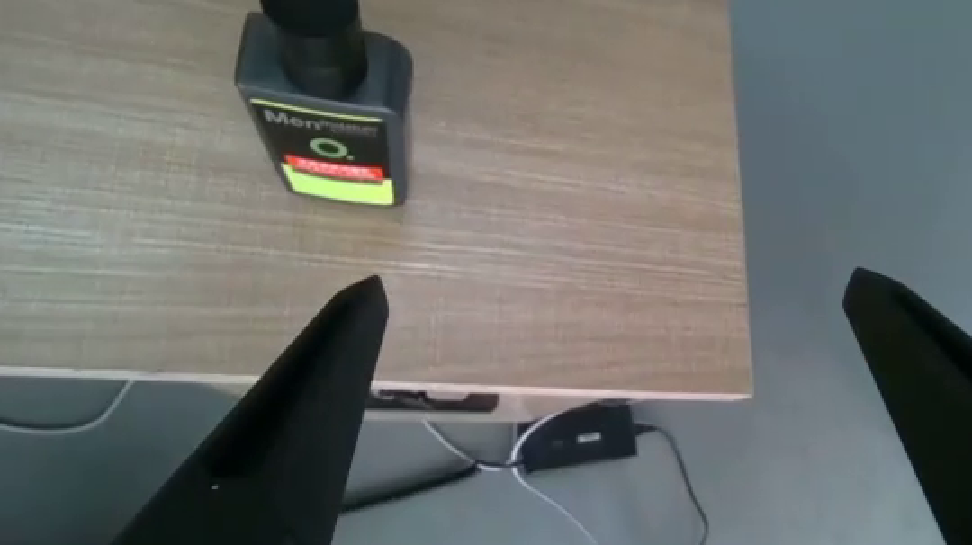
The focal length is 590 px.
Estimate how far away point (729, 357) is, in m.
0.389
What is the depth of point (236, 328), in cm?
30.9
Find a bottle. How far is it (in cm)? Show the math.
Pixel: (323, 71)
Endpoints: (247, 103), (407, 103)
Size in the image = 407 - 247 = 160 px
Real size ~ 6.5 cm
Depth = focal length * real size / size in the image = 590 * 6.5 / 160 = 24.0 cm
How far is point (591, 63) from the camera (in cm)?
40.0
